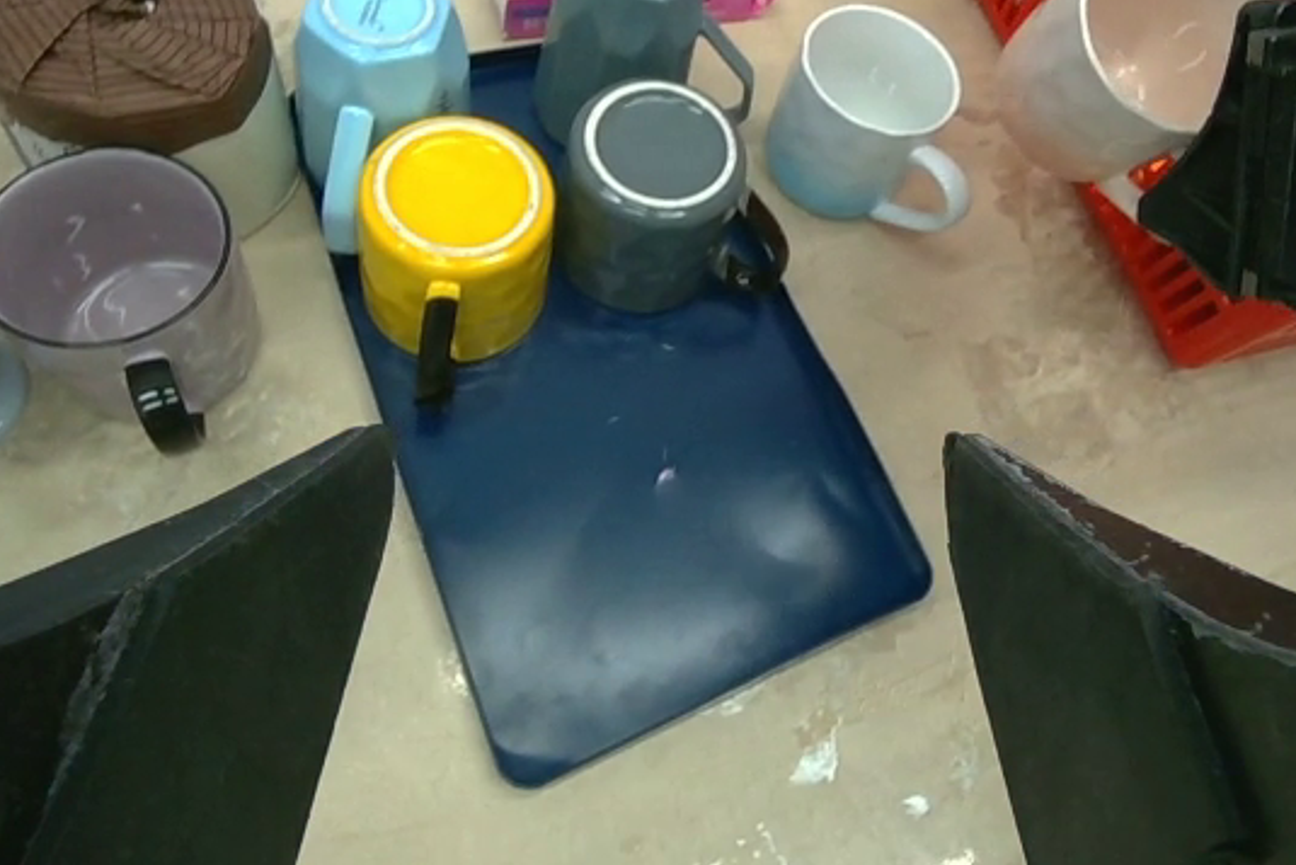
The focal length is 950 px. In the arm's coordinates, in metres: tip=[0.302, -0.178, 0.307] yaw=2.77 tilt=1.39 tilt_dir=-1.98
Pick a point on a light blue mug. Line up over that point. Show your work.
Light blue mug: at (376, 37)
Going straight down, the gripper lands at: (547, 713)
Gap right in the image ≈ -0.102 m
Gap up in the image ≈ 0.245 m
Image right, in the arm's axes = (cos(yaw), sin(yaw)) = (cos(2.77), sin(2.77)) = (-0.932, 0.363)
Image up, in the arm's axes = (-sin(yaw), cos(yaw)) = (-0.363, -0.932)
Move = gap right * image right + gap up * image up = -0.102 * (-0.932, 0.363) + 0.245 * (-0.363, -0.932) = (0.006, -0.265) m
Goal = tip + move = (0.302, -0.178) + (0.006, -0.265) = (0.308, -0.443) m
Distance to move = sqrt(0.006^2 + (-0.265)^2) = 0.265 m
Already lined up (within 0.02 m)? 0.265 >= 0.02, so no
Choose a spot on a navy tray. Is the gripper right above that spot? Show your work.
Navy tray: at (655, 558)
Going straight down, the gripper lands at: (547, 713)
Gap right in the image ≈ 0.043 m
Gap up in the image ≈ 0.067 m
Image right, in the arm's axes = (cos(yaw), sin(yaw)) = (cos(2.77), sin(2.77)) = (-0.932, 0.363)
Image up, in the arm's axes = (-sin(yaw), cos(yaw)) = (-0.363, -0.932)
Move = gap right * image right + gap up * image up = 0.043 * (-0.932, 0.363) + 0.067 * (-0.363, -0.932) = (-0.064, -0.047) m
Goal = tip + move = (0.302, -0.178) + (-0.064, -0.047) = (0.238, -0.225) m
Distance to move = sqrt((-0.064)^2 + (-0.047)^2) = 0.079 m
Lined up (within 0.02 m)? 0.079 >= 0.02, so no
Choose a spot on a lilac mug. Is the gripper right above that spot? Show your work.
Lilac mug: at (98, 279)
Going straight down, the gripper lands at: (547, 713)
Gap right in the image ≈ -0.210 m
Gap up in the image ≈ 0.163 m
Image right, in the arm's axes = (cos(yaw), sin(yaw)) = (cos(2.77), sin(2.77)) = (-0.932, 0.363)
Image up, in the arm's axes = (-sin(yaw), cos(yaw)) = (-0.363, -0.932)
Move = gap right * image right + gap up * image up = -0.210 * (-0.932, 0.363) + 0.163 * (-0.363, -0.932) = (0.137, -0.228) m
Goal = tip + move = (0.302, -0.178) + (0.137, -0.228) = (0.439, -0.406) m
Distance to move = sqrt(0.137^2 + (-0.228)^2) = 0.266 m
Lined up (within 0.02 m)? 0.266 >= 0.02, so no
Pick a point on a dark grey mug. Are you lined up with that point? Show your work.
Dark grey mug: at (655, 170)
Going straight down, the gripper lands at: (547, 713)
Gap right in the image ≈ 0.023 m
Gap up in the image ≈ 0.216 m
Image right, in the arm's axes = (cos(yaw), sin(yaw)) = (cos(2.77), sin(2.77)) = (-0.932, 0.363)
Image up, in the arm's axes = (-sin(yaw), cos(yaw)) = (-0.363, -0.932)
Move = gap right * image right + gap up * image up = 0.023 * (-0.932, 0.363) + 0.216 * (-0.363, -0.932) = (-0.100, -0.193) m
Goal = tip + move = (0.302, -0.178) + (-0.100, -0.193) = (0.202, -0.371) m
Distance to move = sqrt((-0.100)^2 + (-0.193)^2) = 0.217 m
Lined up (within 0.02 m)? 0.217 >= 0.02, so no
